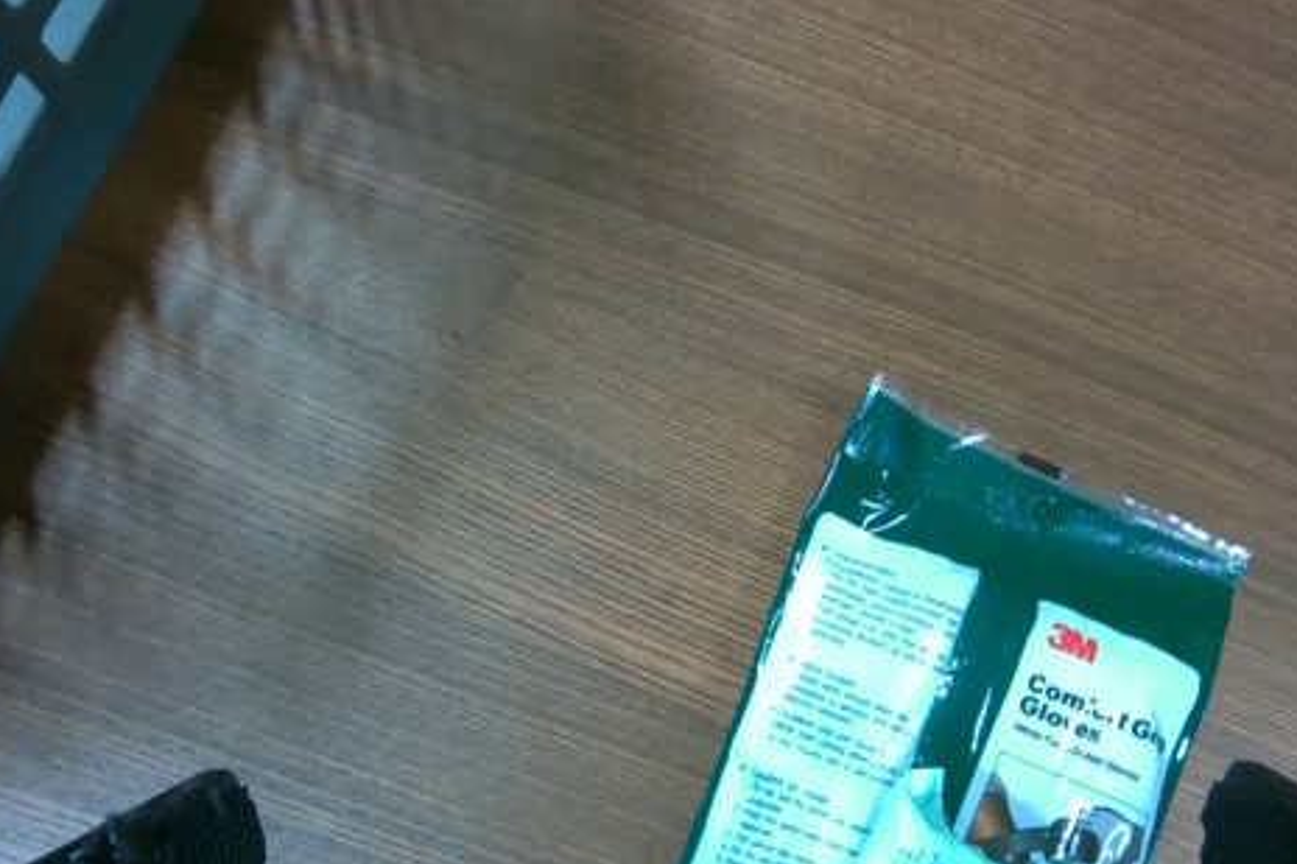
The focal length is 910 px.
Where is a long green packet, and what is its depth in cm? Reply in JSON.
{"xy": [990, 650], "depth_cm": 26.8}
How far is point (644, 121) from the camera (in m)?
0.303
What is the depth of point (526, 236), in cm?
29.2
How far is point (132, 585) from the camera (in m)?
0.264
